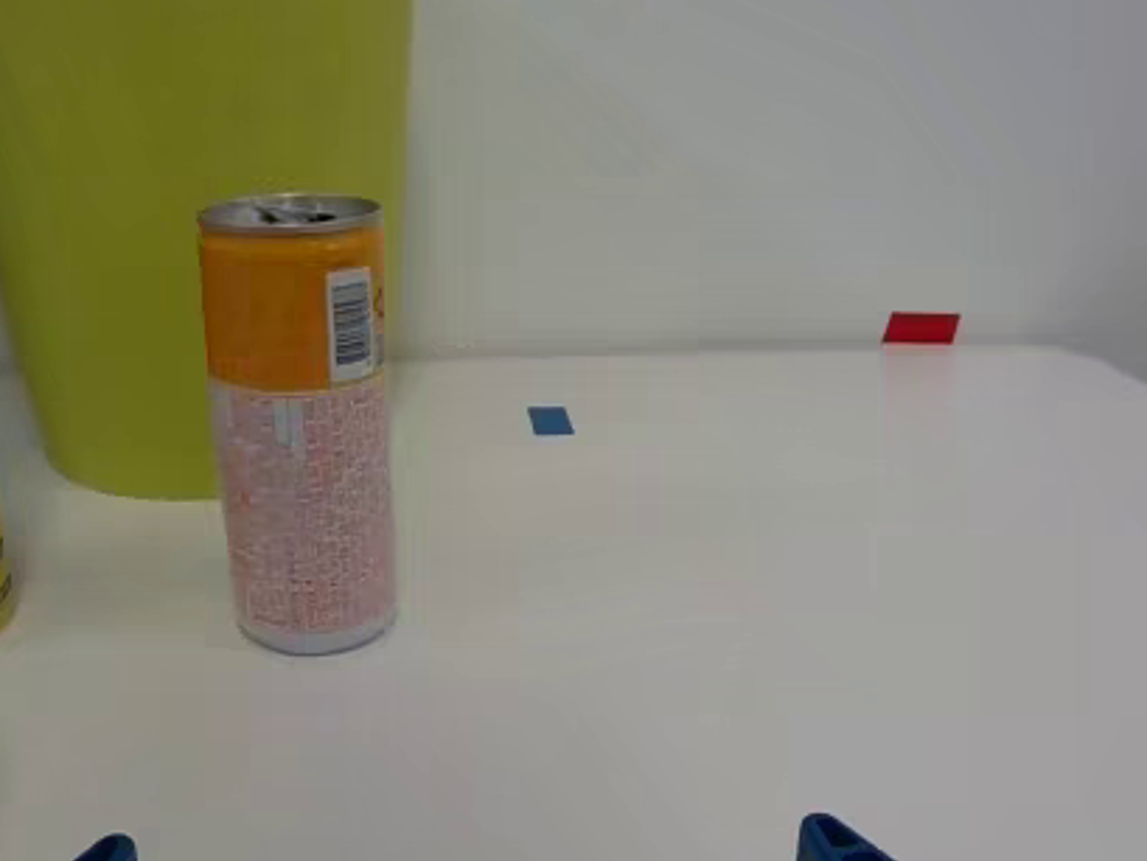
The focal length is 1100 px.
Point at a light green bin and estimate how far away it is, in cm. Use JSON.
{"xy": [169, 119], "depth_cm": 37.6}
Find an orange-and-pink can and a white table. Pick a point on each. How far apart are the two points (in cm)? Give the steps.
Orange-and-pink can: at (304, 427), depth ≈ 30.8 cm
White table: at (730, 761), depth ≈ 30.2 cm
Offset in the image plane ≈ 15.0 cm
Depth offset = 30.8 - 30.2 = 0.6 cm
Straight-line distance = √(offset in the image plane² + depth offset²) = √(15.0² + 0.6²) = 15.0 cm
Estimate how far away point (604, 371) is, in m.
0.603
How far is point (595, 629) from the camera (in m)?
0.362
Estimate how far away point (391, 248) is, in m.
0.473
